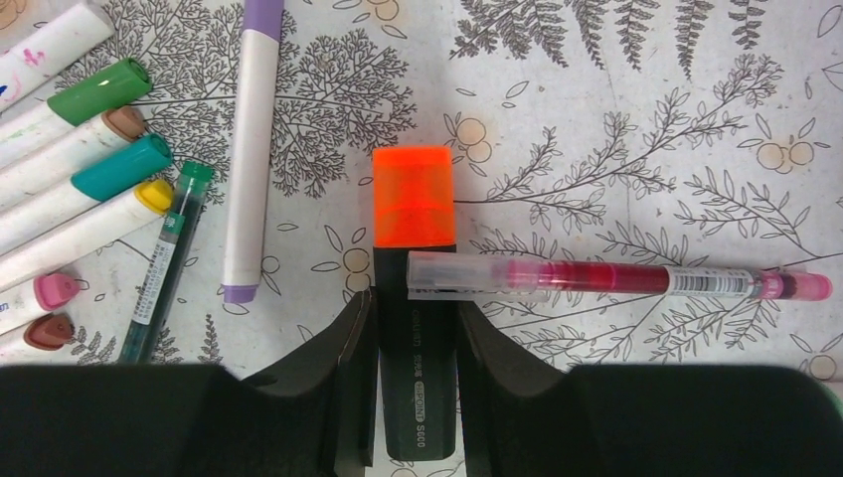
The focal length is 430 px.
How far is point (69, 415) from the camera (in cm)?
3.2
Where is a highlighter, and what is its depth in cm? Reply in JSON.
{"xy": [414, 178], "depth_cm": 13.5}
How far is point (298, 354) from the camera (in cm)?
8.8
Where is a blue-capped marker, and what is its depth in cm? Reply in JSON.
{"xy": [100, 181], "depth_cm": 14.5}
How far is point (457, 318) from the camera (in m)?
0.121
